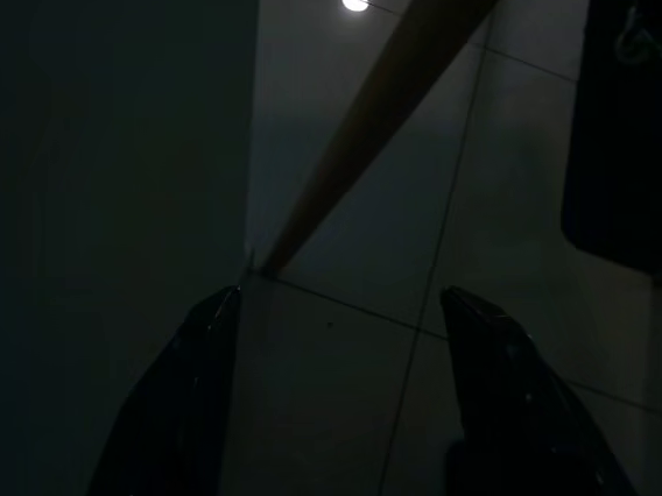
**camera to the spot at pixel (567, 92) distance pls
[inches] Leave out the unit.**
35.8

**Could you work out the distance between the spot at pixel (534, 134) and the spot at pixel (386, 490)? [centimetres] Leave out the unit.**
66.0

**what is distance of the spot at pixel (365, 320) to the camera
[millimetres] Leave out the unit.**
691

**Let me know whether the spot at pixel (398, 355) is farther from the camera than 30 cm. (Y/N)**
Y

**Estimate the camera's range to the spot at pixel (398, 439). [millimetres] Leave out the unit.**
645

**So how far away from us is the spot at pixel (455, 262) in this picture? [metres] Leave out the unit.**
0.753

